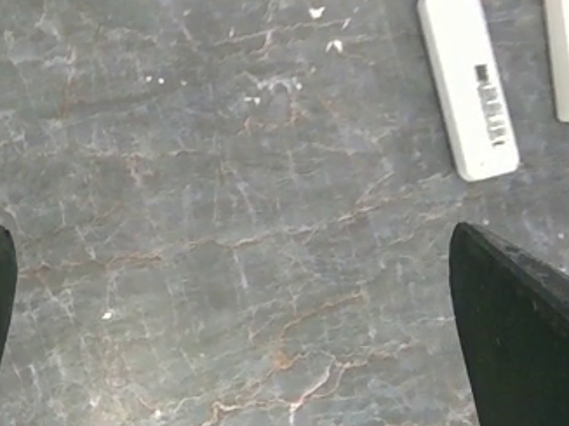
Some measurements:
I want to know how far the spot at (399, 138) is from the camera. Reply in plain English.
From the lens, the spot at (399, 138) is about 0.496 meters away.
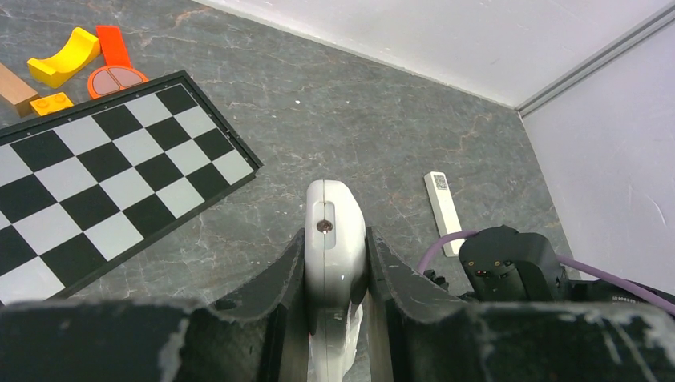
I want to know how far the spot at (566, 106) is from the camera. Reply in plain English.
From the lens, the spot at (566, 106) is about 0.839 meters away.
